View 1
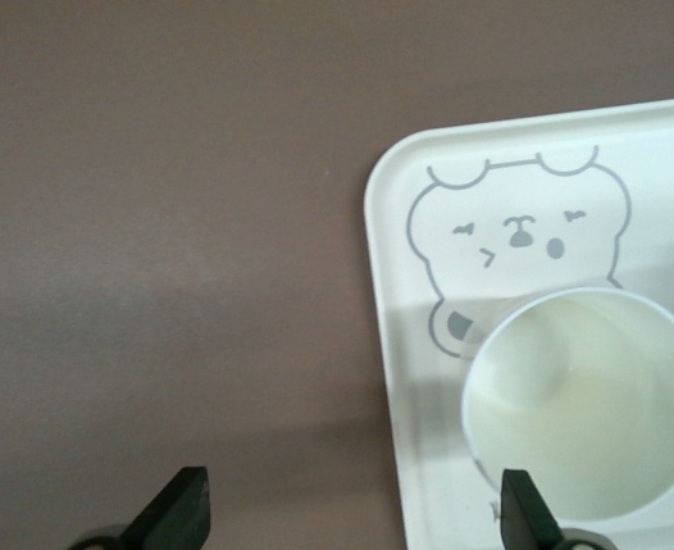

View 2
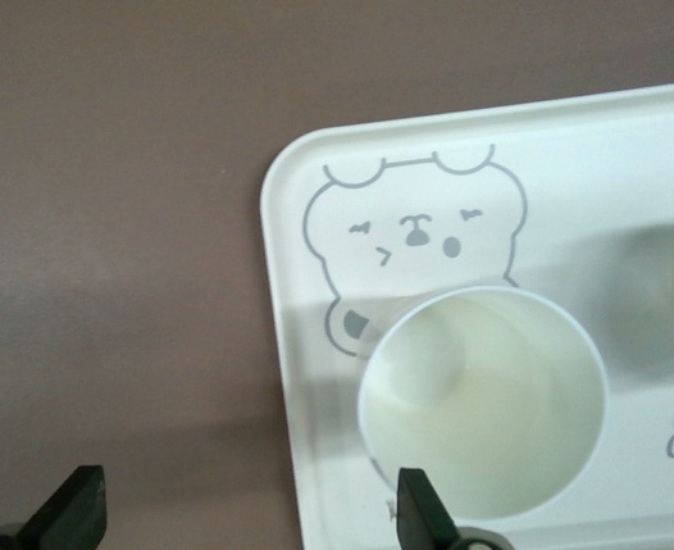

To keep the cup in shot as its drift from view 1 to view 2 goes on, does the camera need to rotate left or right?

left

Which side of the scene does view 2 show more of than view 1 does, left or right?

right

